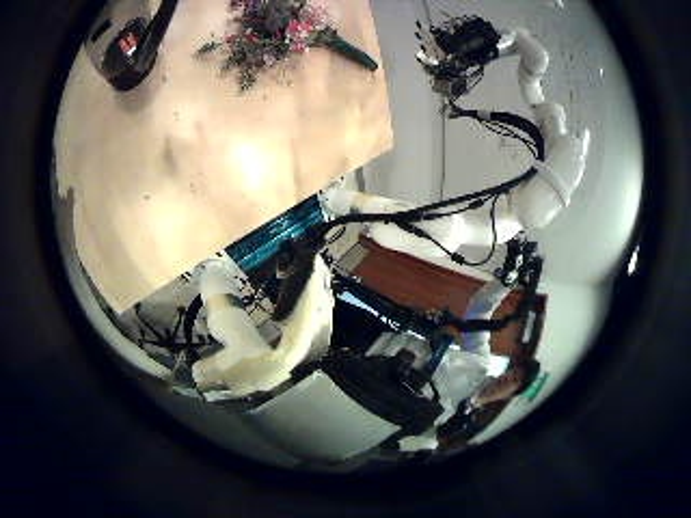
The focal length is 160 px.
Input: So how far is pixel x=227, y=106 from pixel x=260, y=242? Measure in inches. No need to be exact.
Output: 14 inches.
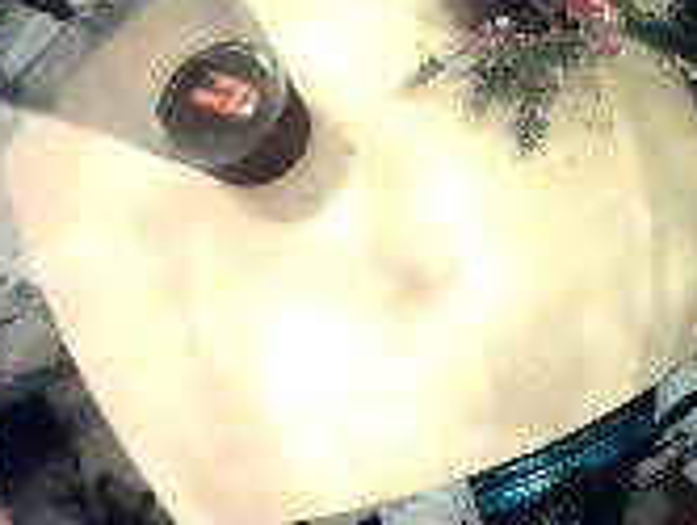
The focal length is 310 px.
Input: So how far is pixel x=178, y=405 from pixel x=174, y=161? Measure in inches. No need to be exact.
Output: 12 inches.
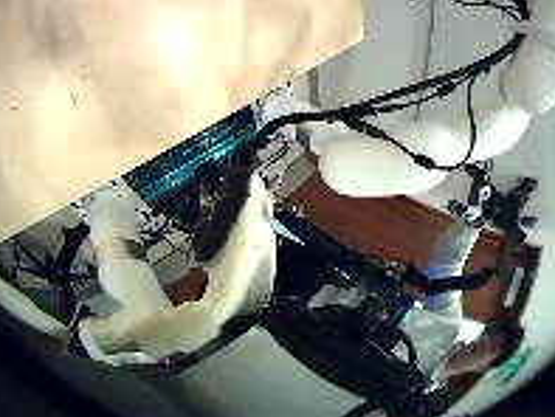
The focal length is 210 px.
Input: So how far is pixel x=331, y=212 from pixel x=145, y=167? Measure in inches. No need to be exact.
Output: 56 inches.
